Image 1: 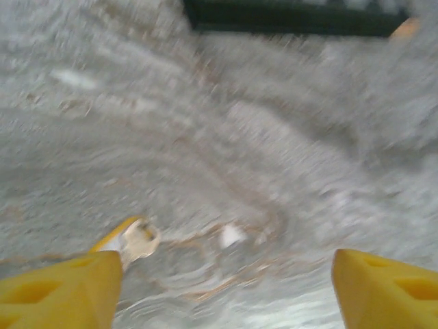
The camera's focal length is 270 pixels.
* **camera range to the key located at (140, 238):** 19.4 cm
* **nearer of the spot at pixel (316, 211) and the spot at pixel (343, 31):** the spot at pixel (316, 211)
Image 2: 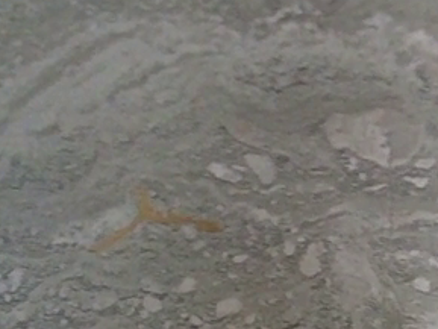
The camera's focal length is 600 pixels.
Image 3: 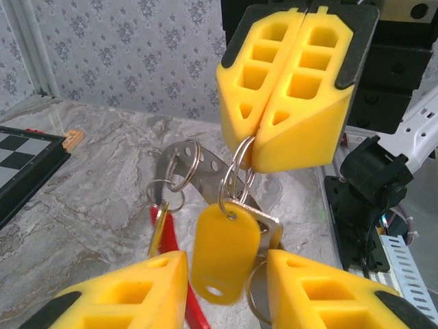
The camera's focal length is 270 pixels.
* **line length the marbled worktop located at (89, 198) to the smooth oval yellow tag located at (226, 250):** 42.2 cm
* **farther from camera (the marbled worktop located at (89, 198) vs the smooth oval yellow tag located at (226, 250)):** the marbled worktop
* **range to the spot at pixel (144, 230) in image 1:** 19.7 cm
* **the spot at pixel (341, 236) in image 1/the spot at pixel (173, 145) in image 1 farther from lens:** the spot at pixel (341, 236) in image 1
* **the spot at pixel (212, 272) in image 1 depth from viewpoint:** 20.6 cm
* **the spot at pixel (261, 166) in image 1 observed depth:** 25.6 cm
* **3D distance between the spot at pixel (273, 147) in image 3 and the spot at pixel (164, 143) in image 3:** 51.8 cm
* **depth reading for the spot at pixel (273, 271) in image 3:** 7.6 cm
